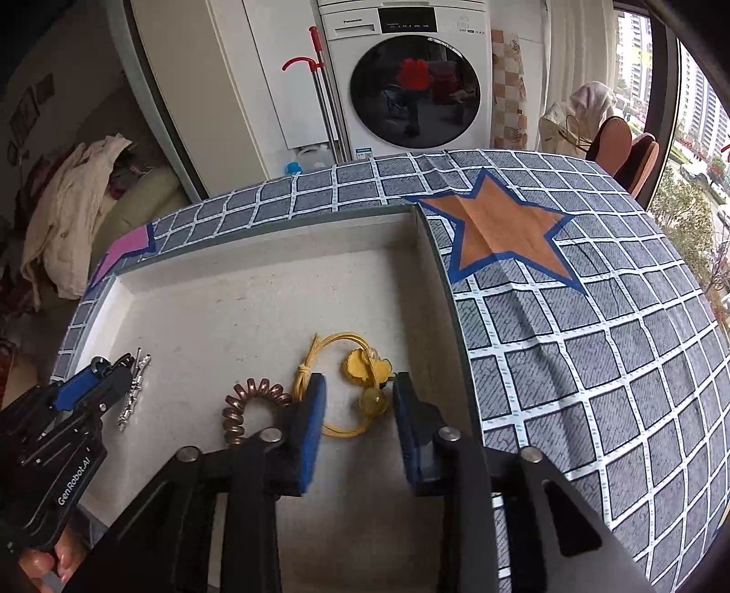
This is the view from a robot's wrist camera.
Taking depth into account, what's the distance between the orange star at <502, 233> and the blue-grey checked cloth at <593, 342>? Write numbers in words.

one hundred seven millimetres

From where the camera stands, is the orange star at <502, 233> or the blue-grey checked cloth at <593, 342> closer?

the blue-grey checked cloth

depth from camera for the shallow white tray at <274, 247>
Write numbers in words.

one hundred ninety-two millimetres

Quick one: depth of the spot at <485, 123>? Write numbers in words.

eight hundred seventy-seven millimetres

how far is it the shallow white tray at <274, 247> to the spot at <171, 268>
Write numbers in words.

one hundred two millimetres

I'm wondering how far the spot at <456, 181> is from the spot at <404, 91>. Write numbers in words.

eight hundred eighty-nine millimetres

